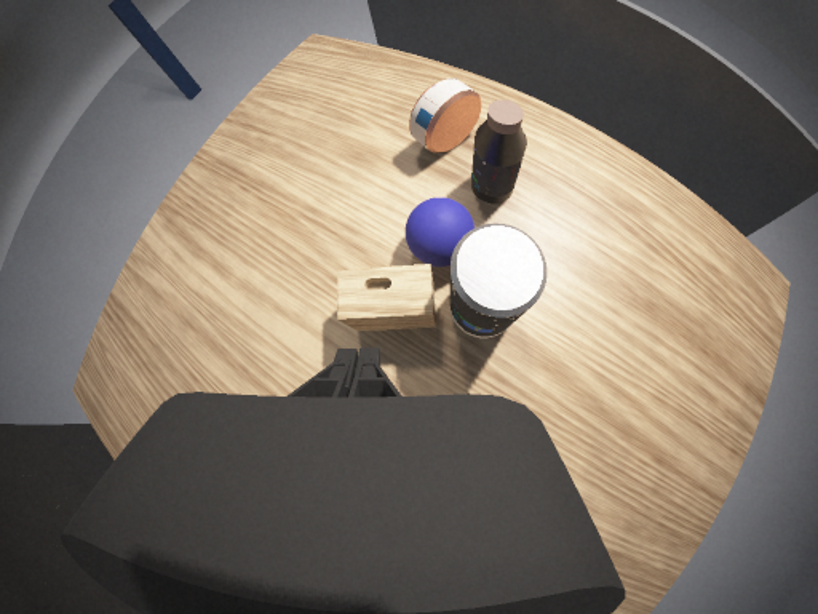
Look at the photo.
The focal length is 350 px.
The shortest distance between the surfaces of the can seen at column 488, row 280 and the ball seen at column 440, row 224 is 0.4 inches.
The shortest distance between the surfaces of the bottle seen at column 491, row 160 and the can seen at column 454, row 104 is 1.6 inches.
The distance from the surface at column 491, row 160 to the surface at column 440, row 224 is 3.0 inches.
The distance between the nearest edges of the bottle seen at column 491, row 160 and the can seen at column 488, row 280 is 3.2 inches.
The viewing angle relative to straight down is 13 degrees.
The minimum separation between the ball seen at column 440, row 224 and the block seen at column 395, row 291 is 0.4 inches.
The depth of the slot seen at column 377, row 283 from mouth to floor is 0.4 inches.
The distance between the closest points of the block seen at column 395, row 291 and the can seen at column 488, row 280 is 0.6 inches.
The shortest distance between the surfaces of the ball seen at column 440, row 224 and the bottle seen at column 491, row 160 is 1.4 inches.
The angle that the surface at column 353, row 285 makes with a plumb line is 90 degrees.
